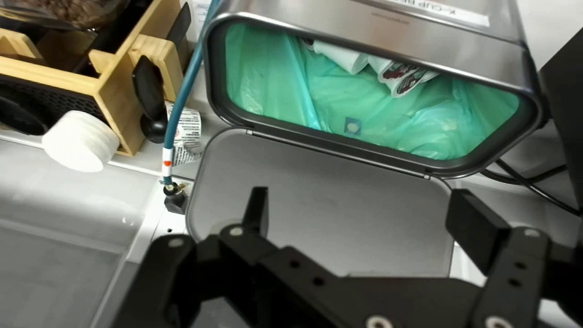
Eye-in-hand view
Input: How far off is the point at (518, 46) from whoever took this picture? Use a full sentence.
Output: From the lens, the point at (518, 46) is about 23.6 cm away.
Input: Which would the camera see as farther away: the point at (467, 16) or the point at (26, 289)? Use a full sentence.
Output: For the point at (467, 16) versus the point at (26, 289), the deeper object is the point at (26, 289).
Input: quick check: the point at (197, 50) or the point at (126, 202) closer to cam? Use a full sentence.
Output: Depth-wise, of the point at (197, 50) and the point at (126, 202), the nearer is the point at (197, 50).
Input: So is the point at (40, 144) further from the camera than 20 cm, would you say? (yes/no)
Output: Yes.
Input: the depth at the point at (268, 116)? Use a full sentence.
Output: The point at (268, 116) appears at a camera distance of 30.5 cm.
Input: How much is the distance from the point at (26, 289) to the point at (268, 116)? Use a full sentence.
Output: The segment joining the point at (26, 289) and the point at (268, 116) has a length of 31.0 cm.
